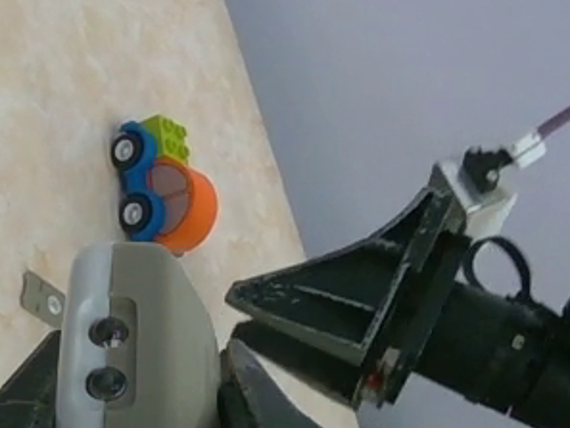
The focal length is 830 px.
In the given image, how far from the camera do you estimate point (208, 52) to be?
805 mm

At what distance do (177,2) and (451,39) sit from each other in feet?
0.923

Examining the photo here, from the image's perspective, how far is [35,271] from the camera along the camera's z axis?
1.550 ft

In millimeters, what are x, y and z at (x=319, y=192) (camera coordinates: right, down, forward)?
(33, -23, 936)

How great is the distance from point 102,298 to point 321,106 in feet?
2.717

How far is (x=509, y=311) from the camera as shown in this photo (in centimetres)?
44.9

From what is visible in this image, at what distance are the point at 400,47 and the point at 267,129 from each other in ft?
0.547

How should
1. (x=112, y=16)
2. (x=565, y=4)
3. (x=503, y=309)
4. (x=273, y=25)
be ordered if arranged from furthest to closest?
(x=273, y=25) > (x=565, y=4) > (x=112, y=16) > (x=503, y=309)

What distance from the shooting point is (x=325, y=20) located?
36.05 inches

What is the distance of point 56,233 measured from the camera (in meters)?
0.502

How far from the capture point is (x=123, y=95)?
63.2cm

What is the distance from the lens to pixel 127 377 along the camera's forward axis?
10.2cm

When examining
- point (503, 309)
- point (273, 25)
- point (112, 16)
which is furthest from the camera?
point (273, 25)

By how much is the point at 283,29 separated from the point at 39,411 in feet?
2.831

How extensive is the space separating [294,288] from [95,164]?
198mm

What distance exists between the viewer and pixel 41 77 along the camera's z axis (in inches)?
21.14

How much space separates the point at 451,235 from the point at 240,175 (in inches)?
14.40

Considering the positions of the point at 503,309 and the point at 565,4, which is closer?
the point at 503,309

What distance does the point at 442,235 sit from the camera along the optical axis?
1.477ft

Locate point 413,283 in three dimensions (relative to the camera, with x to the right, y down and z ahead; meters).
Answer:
(0.063, 0.036, 0.437)

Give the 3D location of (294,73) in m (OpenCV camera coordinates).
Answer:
(0.006, -0.153, 0.932)

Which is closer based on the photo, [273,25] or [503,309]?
[503,309]
